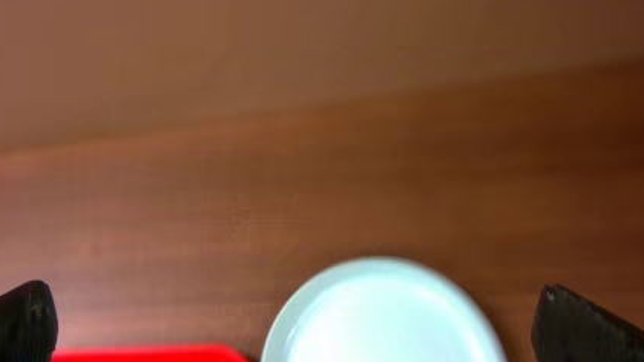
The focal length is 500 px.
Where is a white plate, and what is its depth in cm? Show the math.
Pixel: (382, 338)
Edge pixels: (272, 329), (491, 329)
Span in pixels = 491 − 272 = 219 px
Actual span ≈ 17.8 cm
Distance = focal length × actual span ÷ span in pixels = 500 × 17.8 ÷ 219 = 40.6 cm
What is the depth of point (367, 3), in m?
0.499
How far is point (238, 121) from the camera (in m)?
0.614
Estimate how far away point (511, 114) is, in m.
0.538
